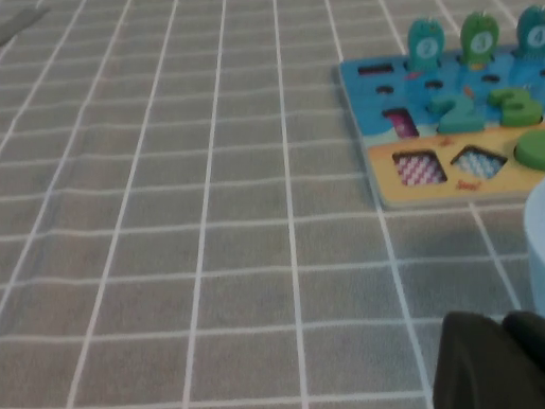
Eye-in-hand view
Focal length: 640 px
Please determine how far apart the spot at pixel (282, 5) and the spot at pixel (141, 187) are. Give it in centimetres.
approx. 29.4cm

Please determine how far apart the spot at pixel (203, 231) and the spot at pixel (197, 94) are. Give it in centimetres.
approx. 16.2cm

Please determine how far apart the spot at pixel (274, 283) and the spot at pixel (247, 305) are. Give it in centimetres.
approx. 1.8cm

From this vantage point, how far off is the spot at pixel (274, 283) (centimetres)?
approx. 30.6cm

